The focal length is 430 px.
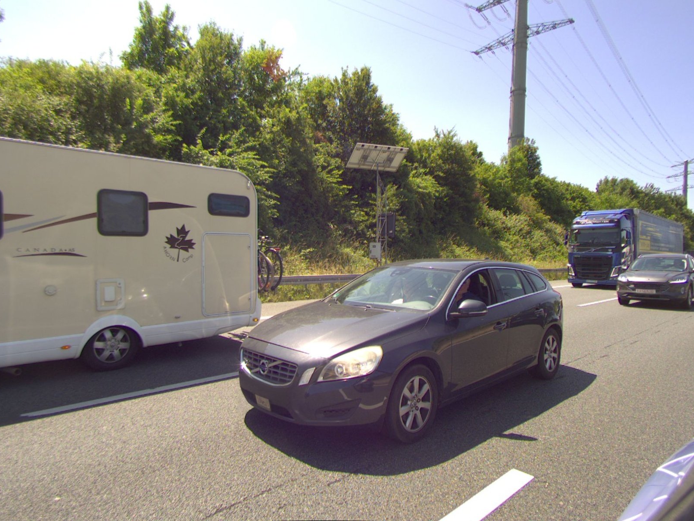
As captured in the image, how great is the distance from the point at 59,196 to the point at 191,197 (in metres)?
1.66

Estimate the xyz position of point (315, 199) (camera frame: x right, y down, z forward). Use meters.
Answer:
(-1.72, -3.23, 23.45)

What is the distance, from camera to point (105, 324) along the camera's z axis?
5326 mm

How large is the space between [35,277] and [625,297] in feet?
51.7

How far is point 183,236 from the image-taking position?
602cm

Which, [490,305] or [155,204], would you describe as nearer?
[490,305]

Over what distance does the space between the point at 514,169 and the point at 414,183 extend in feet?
76.2

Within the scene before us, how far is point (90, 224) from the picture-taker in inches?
205

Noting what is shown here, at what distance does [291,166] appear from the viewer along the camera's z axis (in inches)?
863

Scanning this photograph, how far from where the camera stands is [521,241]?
38.2 meters

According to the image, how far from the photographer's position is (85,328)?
5.17m

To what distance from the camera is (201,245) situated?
6227 mm

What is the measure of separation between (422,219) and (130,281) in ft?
85.9

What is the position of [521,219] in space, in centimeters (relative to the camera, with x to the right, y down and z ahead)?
(1661, -375, 4200)

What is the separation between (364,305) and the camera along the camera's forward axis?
4155mm

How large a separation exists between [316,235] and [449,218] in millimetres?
14253

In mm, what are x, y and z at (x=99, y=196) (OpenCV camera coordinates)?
(-3125, -786, 5290)

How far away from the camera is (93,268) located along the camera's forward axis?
523 cm

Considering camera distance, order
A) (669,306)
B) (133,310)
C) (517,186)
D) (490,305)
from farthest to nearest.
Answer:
(517,186), (669,306), (133,310), (490,305)

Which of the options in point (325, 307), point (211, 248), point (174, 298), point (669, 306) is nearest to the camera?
point (325, 307)

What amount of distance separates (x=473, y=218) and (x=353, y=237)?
19.1m

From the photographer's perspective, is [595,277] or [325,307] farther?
[595,277]

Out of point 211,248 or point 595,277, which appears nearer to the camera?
point 211,248
